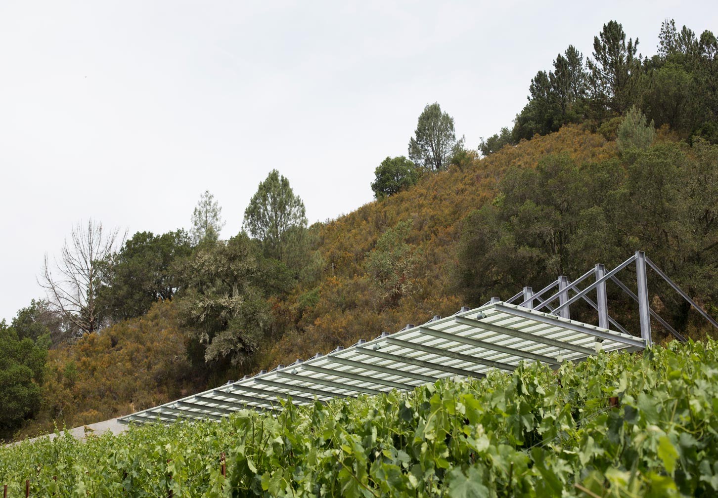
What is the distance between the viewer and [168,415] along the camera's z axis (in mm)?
16750

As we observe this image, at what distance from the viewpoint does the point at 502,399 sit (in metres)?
2.97

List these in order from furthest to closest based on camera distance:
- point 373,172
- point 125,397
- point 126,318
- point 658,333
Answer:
1. point 373,172
2. point 126,318
3. point 125,397
4. point 658,333

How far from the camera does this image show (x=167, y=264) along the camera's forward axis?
43844 mm

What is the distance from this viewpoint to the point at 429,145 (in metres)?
58.0

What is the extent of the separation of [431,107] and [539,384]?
55712 millimetres

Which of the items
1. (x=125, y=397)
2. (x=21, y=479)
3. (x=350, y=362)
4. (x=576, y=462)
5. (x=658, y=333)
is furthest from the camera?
(x=125, y=397)

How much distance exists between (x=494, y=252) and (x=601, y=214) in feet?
13.1

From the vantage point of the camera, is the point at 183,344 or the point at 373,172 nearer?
the point at 183,344

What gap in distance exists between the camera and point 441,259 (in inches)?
1270

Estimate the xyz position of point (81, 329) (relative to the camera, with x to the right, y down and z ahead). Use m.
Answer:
(-19.05, 5.51, 42.34)

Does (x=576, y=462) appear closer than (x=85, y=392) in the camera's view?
Yes

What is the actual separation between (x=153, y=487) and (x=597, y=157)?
1280 inches

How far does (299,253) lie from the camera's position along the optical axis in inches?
1422

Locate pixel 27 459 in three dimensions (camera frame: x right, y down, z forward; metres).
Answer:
(-5.65, 3.58, 10.52)

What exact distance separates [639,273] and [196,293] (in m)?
22.1

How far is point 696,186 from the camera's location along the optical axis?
70.6ft

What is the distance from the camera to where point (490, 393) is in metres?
3.63

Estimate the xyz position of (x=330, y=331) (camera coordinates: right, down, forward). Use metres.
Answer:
(-1.35, 3.92, 29.38)

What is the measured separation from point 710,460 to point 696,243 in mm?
20981

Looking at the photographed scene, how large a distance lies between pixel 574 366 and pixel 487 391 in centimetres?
207

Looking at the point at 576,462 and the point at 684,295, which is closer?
the point at 576,462

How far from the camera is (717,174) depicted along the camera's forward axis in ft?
70.5
